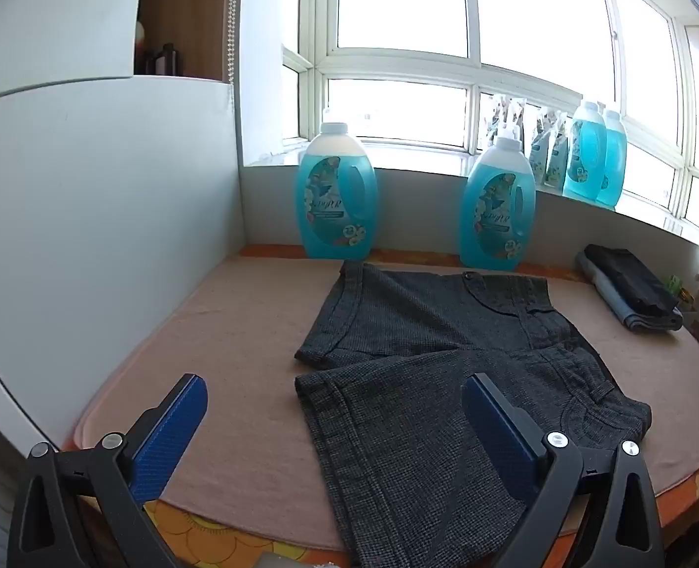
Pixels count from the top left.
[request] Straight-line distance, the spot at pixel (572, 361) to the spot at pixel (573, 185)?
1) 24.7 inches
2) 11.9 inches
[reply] 1
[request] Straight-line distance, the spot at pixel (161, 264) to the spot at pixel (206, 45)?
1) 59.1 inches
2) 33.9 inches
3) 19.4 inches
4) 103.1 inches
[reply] 3
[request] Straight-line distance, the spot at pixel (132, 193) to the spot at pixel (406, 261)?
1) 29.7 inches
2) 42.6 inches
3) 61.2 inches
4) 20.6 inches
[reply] 4
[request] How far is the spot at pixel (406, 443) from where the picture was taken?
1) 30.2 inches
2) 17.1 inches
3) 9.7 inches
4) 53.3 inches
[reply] 3
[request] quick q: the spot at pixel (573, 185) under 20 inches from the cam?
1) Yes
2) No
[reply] 2
